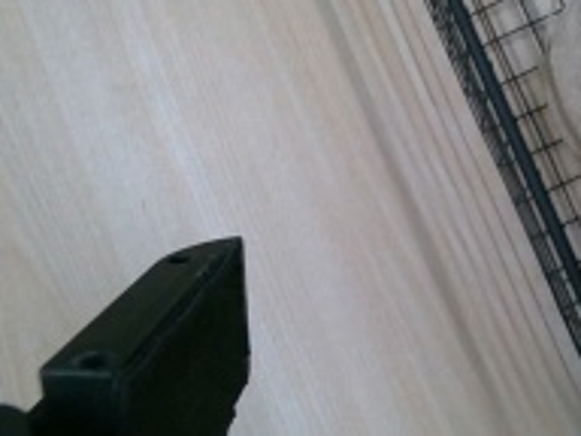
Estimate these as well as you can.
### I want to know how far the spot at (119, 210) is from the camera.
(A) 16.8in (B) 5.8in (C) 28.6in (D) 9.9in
(D)

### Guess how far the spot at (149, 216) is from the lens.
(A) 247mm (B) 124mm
(A)

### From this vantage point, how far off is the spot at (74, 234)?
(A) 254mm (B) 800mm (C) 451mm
(A)

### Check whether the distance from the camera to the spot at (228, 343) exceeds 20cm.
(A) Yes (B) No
(B)

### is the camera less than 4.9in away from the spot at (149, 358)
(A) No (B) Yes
(B)

